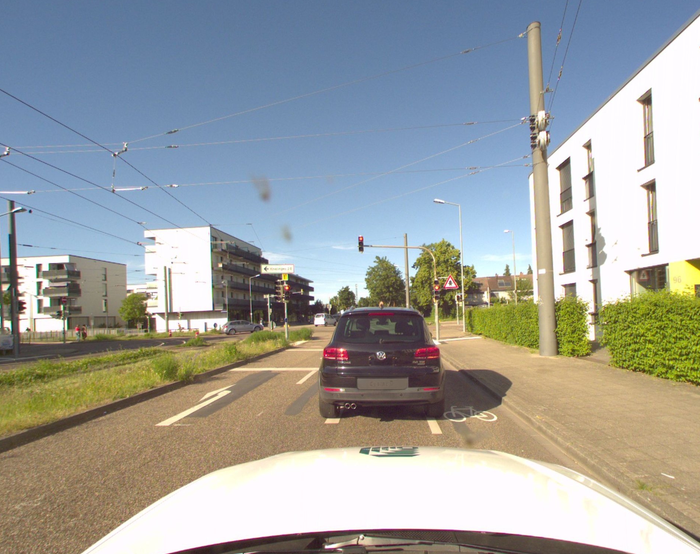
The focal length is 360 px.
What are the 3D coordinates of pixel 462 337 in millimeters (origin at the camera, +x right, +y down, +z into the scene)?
(6266, 3314, 19204)

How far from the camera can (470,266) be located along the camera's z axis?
48.8m

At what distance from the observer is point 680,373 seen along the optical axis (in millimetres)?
5983

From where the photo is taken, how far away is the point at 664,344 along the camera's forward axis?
6102mm

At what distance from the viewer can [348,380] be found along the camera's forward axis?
4.66 m

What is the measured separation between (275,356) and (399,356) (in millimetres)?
9791

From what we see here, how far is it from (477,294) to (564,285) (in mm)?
54249

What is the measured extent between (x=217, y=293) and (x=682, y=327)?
2437 inches

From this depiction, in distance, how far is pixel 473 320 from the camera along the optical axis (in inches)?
801

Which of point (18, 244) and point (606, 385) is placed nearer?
point (606, 385)

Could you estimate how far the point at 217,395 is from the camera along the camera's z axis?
6952 millimetres

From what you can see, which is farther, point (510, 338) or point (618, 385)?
point (510, 338)

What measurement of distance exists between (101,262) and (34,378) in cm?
7071

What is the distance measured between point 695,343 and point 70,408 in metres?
10.3

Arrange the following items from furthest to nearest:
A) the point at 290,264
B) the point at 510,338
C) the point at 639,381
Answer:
the point at 290,264 > the point at 510,338 > the point at 639,381

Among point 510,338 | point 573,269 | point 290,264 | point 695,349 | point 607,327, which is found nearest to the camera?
point 695,349

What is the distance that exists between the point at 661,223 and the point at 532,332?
5046 millimetres

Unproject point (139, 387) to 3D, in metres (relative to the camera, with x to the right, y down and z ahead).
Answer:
(-4.10, 2.17, 7.36)

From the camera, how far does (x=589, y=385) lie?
5943 mm

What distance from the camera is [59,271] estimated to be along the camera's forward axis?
2495 inches

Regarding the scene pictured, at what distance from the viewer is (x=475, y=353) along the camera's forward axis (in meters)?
11.6

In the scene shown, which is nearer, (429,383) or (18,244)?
(429,383)

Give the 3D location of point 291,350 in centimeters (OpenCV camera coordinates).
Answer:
(-243, 316, 1548)
